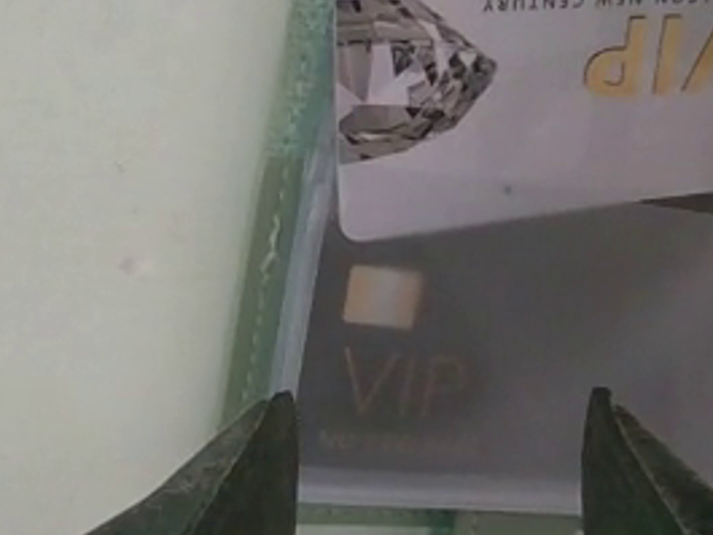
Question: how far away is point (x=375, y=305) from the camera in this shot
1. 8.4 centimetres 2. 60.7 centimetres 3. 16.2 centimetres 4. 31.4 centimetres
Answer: 3.

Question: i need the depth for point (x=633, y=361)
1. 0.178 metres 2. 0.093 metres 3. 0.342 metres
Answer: 1.

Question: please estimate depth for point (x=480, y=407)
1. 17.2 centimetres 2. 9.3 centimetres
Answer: 1.

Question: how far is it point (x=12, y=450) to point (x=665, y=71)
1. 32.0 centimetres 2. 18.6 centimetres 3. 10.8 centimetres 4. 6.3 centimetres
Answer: 3.

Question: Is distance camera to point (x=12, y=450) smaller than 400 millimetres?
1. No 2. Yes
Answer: 2.

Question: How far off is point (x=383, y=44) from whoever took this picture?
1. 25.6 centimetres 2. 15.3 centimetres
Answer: 2.

